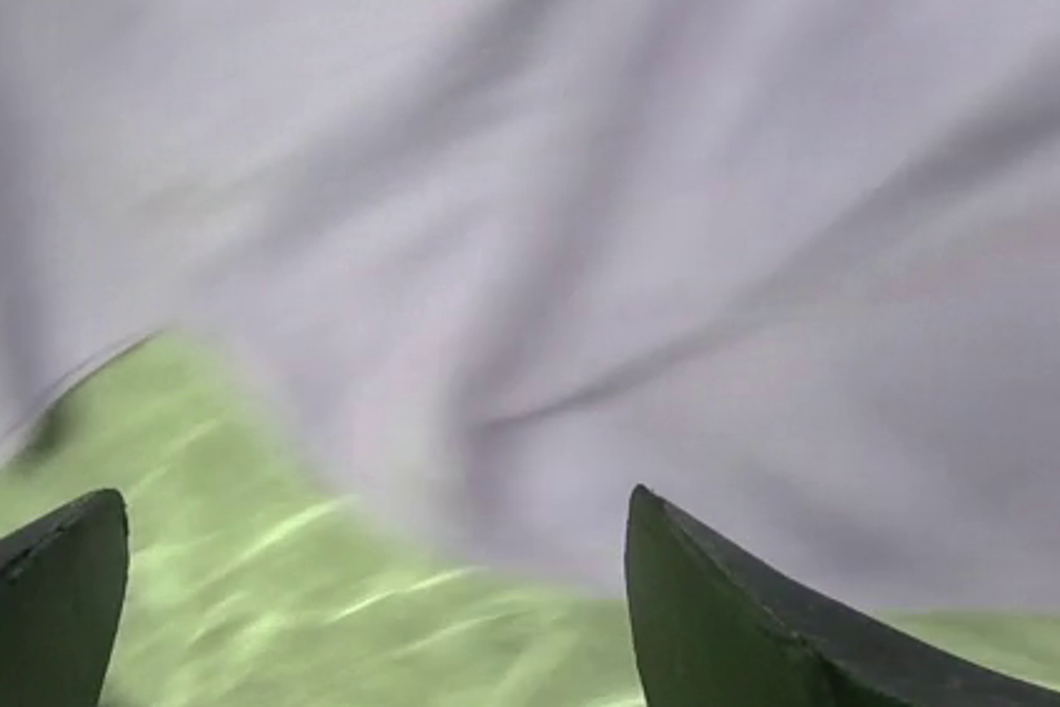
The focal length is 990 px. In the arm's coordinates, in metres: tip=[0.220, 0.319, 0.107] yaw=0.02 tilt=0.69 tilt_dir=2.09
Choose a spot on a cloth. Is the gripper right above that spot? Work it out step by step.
Cloth: at (717, 154)
Spot straight below the gripper: (533, 371)
Error right in the image ≈ 0.038 m
Error up in the image ≈ 0.050 m
Image right, in the arm's axes = (cos(yaw), sin(yaw)) = (cos(0.02), sin(0.02)) = (1.000, 0.020)
Image up, in the arm's axes = (-sin(yaw), cos(yaw)) = (-0.020, 1.000)
Move = error right × image right + error up × image up = 0.038 × (1.000, 0.020) + 0.050 × (-0.020, 1.000) = (0.037, 0.051) m
New position = tip + move = (0.220, 0.319) + (0.037, 0.051) = (0.257, 0.370) m
Length of the move = √(0.037² + 0.051²) = 0.063 m
Lined up (within 0.02 m)? 0.063 ≥ 0.02, so no
